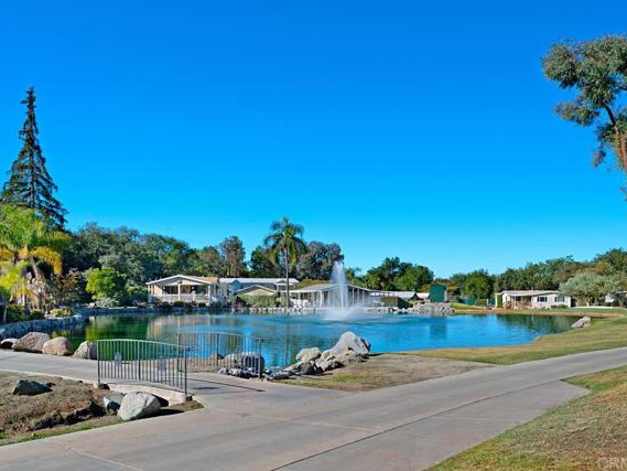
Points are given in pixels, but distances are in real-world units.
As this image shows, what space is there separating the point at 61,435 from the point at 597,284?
8281cm

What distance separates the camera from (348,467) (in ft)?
23.9

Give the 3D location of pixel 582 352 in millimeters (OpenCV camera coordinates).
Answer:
(9813, 4266, 21358)

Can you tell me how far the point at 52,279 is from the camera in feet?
206

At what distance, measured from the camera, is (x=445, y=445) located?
27.0 feet

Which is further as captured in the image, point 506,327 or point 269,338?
point 506,327

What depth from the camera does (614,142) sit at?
15.1 metres

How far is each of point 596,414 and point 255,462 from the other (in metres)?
5.12

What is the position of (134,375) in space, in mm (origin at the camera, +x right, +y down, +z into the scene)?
(-4550, 3567, 14677)

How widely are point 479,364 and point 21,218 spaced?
4388 cm

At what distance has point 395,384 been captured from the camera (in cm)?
1445

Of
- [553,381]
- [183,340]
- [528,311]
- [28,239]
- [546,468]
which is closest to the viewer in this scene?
[546,468]

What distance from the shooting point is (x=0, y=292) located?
40.6 meters

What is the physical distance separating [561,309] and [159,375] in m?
72.1

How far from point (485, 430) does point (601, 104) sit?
948 cm

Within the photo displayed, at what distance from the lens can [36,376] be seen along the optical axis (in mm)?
14673

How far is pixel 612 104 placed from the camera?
14748 millimetres

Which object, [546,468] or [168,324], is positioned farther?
[168,324]

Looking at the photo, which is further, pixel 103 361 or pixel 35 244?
pixel 35 244

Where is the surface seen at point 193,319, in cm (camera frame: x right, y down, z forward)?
(-1268, 884, 6088)

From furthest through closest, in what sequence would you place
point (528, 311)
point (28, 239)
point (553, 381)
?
point (528, 311), point (28, 239), point (553, 381)

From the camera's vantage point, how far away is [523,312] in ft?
249

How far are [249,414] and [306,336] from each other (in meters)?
27.9
